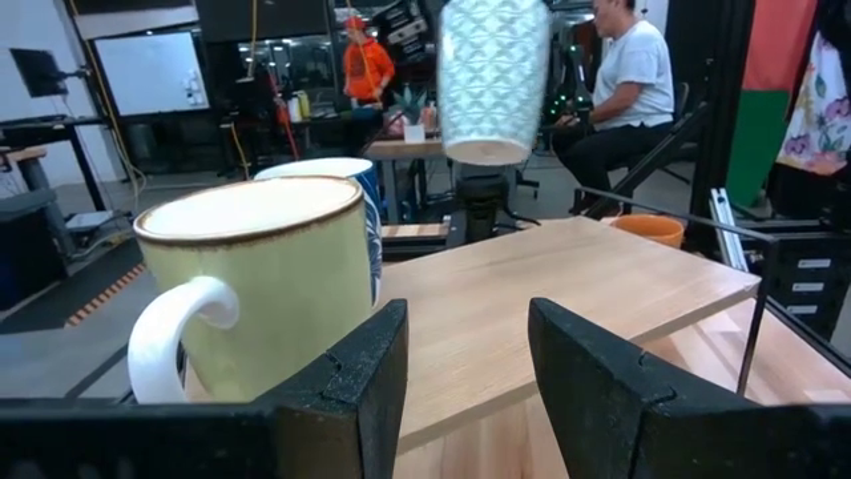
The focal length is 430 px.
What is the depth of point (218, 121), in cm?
374.6
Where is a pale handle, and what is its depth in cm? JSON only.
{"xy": [205, 297], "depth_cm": 14.6}
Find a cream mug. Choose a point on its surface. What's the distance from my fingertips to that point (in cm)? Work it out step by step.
Where the fingertips would meet: pixel (469, 319), depth: about 11.0 cm
Cream mug: pixel (253, 245), depth: about 15.3 cm
Forward = object depth - fingertip depth = 15.3 - 11.0 = 4.3 cm
Right of the fingertips: about -7.3 cm
Down from the fingertips: about -1.8 cm
Straight-line distance = sqrt(forward^2 + right^2 + down^2) = sqrt(4.3^2 + (-7.3)^2 + (-1.8)^2) = 8.7 cm
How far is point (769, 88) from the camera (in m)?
3.38
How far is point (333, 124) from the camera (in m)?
3.66
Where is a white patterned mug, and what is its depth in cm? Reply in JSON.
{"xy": [495, 31], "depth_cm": 33.5}
